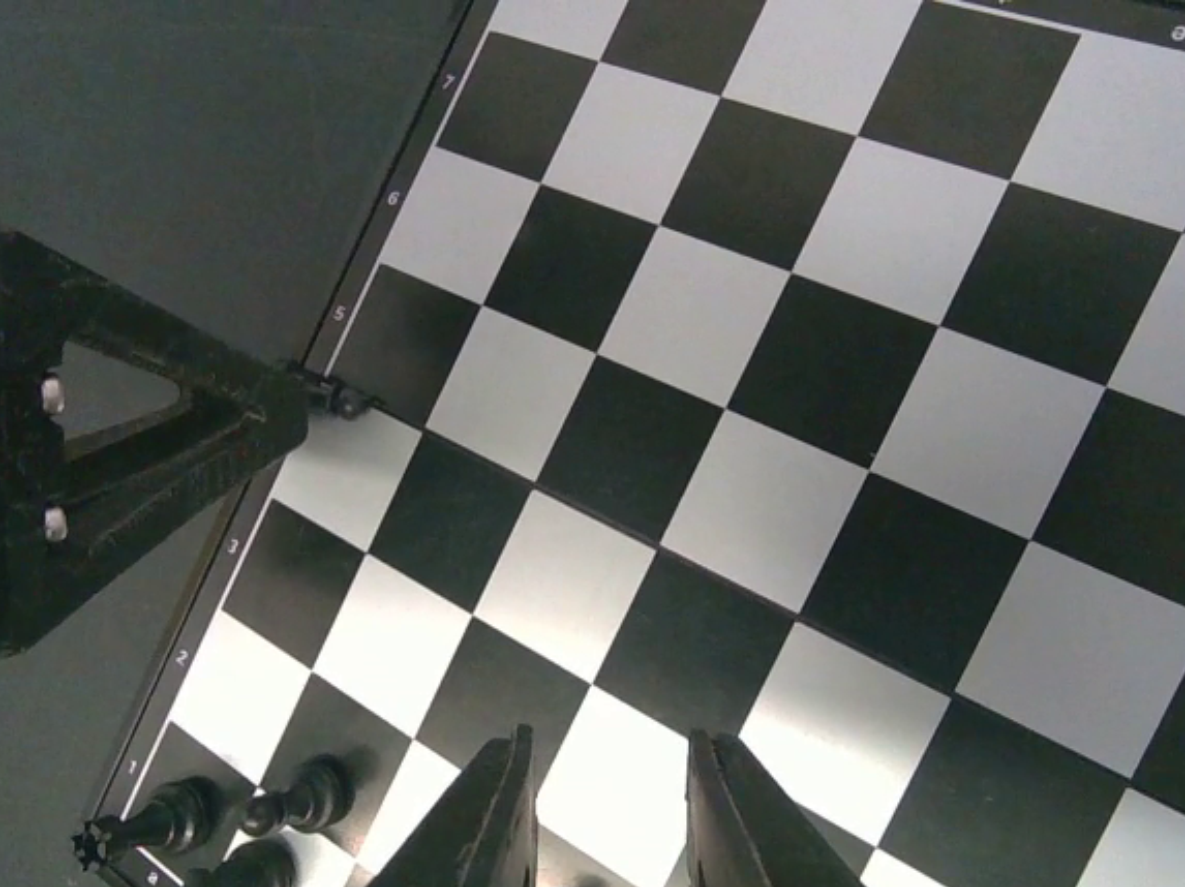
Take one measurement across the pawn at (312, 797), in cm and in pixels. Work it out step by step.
True size ≈ 2.5 cm
Edge pixels: (255, 837), (349, 773)
Size in pixels = sqrt((349 - 255)^2 + (837 - 773)^2) = 114 px
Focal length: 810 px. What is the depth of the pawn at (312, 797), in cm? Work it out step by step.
Depth = focal length * true size / size in pixels = 810 * 2.5 / 114 = 17.8 cm
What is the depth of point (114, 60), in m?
0.26
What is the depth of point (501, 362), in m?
0.19
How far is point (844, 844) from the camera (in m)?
0.15
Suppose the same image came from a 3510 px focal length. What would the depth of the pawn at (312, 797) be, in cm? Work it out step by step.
Depth = focal length * true size / size in pixels = 3510 * 2.5 / 114 = 77.0 cm
